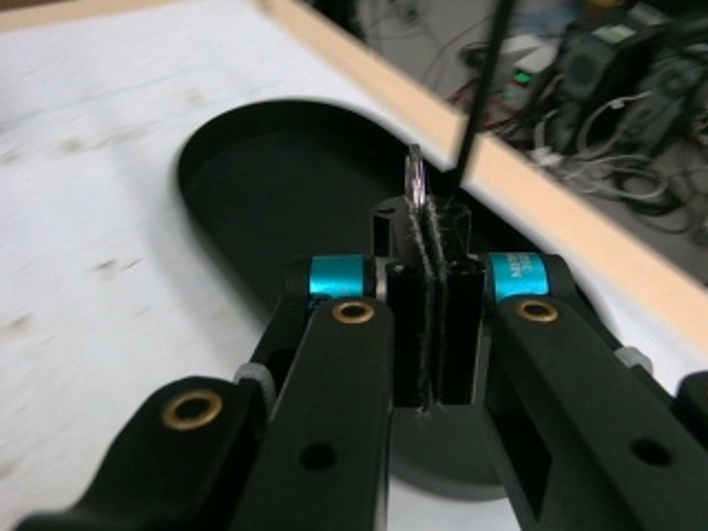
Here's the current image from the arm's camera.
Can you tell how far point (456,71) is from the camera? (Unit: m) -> The estimated depth of point (456,71) from the camera is 1.797 metres.
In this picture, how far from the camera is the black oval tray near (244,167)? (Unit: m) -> The camera depth at the black oval tray near (244,167) is 0.342 metres.
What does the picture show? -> A black robot gripper with blue metallic parts holds a small shiny object over a black oval tray on a white surface, with cables and equipment on the floor beyond.
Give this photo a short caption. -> Robot gripper above a black oval tray
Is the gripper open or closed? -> Closed, or nearly so
